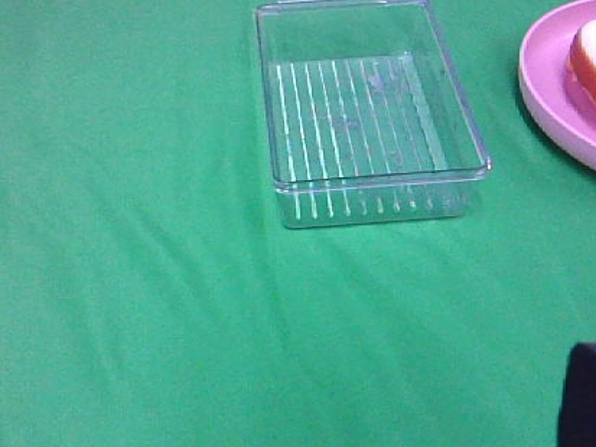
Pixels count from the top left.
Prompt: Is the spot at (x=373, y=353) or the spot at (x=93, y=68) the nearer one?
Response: The spot at (x=373, y=353)

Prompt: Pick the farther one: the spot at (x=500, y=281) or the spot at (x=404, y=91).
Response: The spot at (x=404, y=91)

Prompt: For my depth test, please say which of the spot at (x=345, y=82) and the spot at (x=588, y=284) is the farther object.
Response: The spot at (x=345, y=82)

